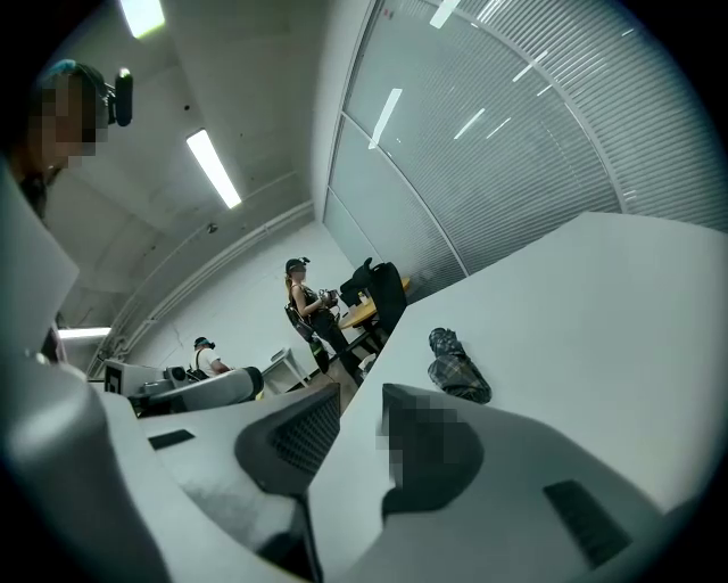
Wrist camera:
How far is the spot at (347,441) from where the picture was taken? 31.5 centimeters.
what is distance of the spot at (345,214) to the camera 226.3 centimeters.
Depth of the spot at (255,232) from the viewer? 252.1 centimeters.
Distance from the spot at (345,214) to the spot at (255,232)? 158.8 centimeters.
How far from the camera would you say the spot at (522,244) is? 76.1 centimeters.
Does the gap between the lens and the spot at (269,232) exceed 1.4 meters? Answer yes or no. Yes.
